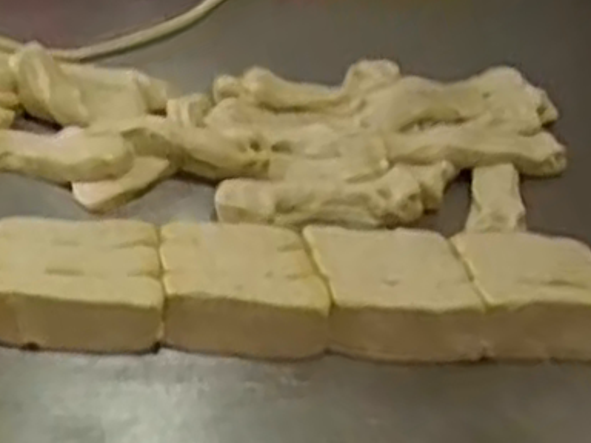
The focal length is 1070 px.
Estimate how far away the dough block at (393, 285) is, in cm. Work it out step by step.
Endpoints: (303, 230), (484, 354)
True span ≈ 15.3 cm
Span in pixels = √((484 - 303)² + (354 - 230)²) = 219 px
Distance = focal length × true span / span in pixels = 1070 × 15.3 / 219 = 74.8 cm
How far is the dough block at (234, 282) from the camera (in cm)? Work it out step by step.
Endpoints: (164, 290), (328, 290)
True span ≈ 11.2 cm
Span in pixels = 328 - 164 = 164 px
Distance = focal length × true span / span in pixels = 1070 × 11.2 / 164 = 73.1 cm
